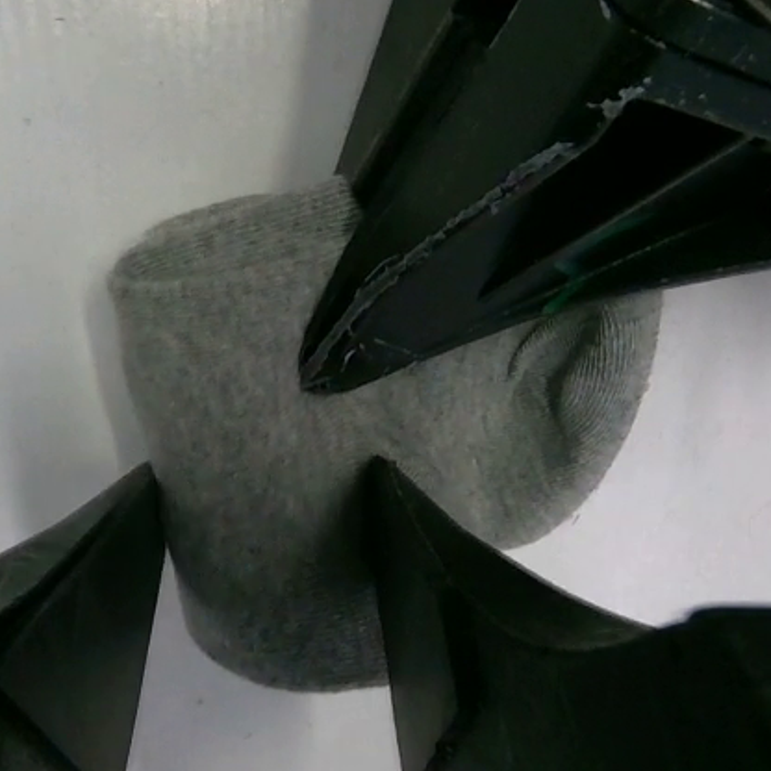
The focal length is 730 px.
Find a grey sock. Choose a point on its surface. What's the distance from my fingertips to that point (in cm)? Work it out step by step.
Where the fingertips would meet: pixel (266, 479), depth ~ 14.9 cm
Grey sock: pixel (510, 425), depth ~ 15.0 cm
Forward = object depth - fingertip depth = 15.0 - 14.9 = 0.1 cm
Right of the fingertips ~ 5.0 cm
Down from the fingertips ~ -1.1 cm
Distance = sqrt(forward**2 + right**2 + down**2) = sqrt(0.1**2 + 5.0**2 + (-1.1)**2) = 5.1 cm
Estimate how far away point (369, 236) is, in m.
0.117
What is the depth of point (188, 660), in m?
0.177
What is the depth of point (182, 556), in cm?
13.8
